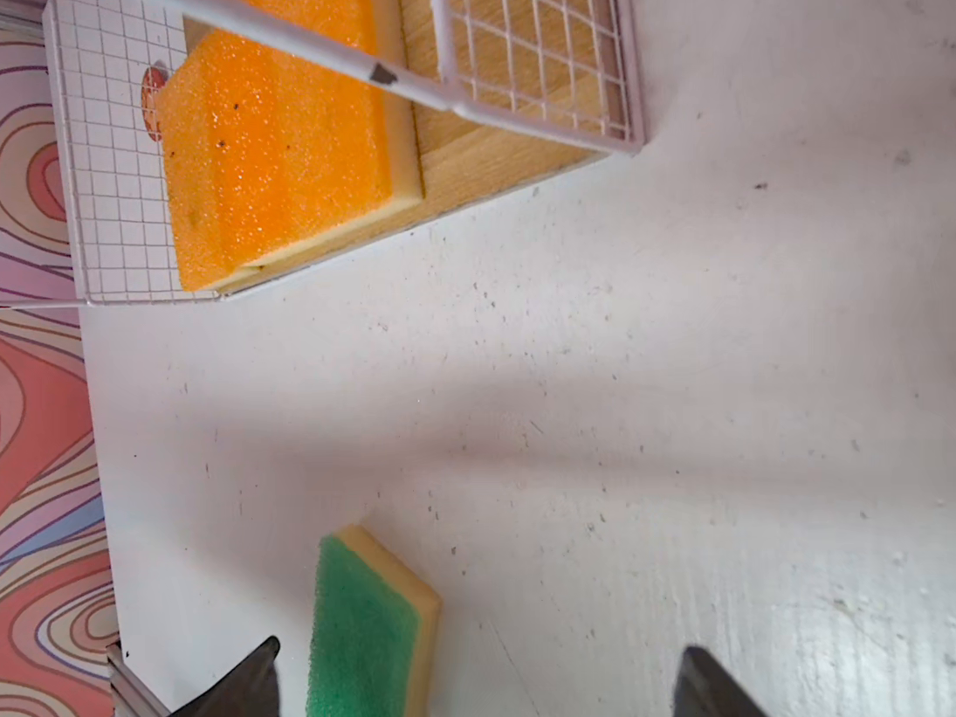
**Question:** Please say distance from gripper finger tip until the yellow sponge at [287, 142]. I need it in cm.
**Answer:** 22.5cm

